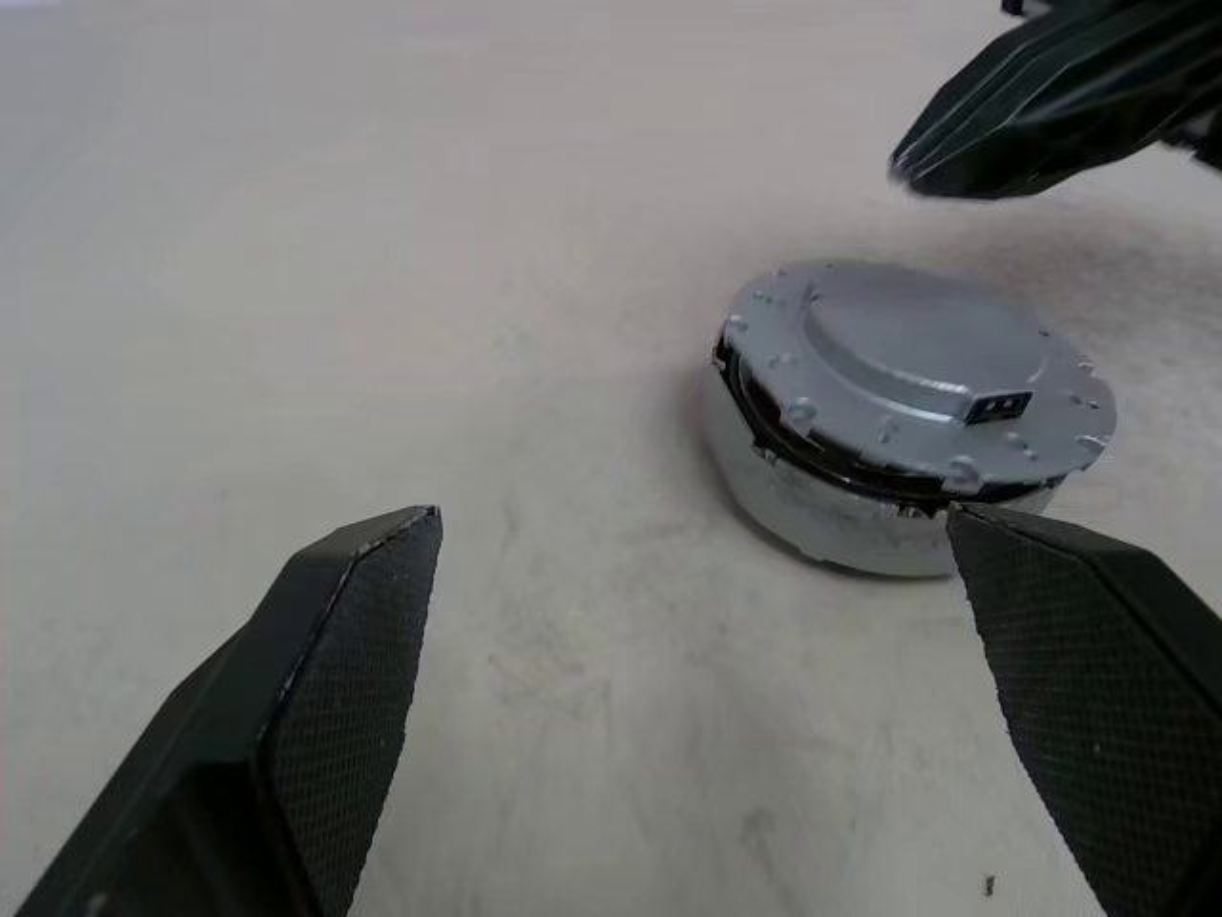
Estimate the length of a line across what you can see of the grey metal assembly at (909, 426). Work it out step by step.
Physical size ≈ 7.6 cm
Endpoints: (707, 371), (1074, 471)
Size in the image = √((1074 − 707)² + (471 − 371)²) = 380 px
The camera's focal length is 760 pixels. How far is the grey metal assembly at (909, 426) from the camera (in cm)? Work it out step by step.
Depth = focal length × physical size / size in the image = 760 × 7.6 / 380 = 15.2 cm
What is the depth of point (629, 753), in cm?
14.3
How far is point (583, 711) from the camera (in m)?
0.148
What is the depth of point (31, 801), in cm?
13.0
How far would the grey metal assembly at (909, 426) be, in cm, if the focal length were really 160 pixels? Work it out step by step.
Depth = focal length × physical size / size in the image = 160 × 7.6 / 380 = 3.2 cm
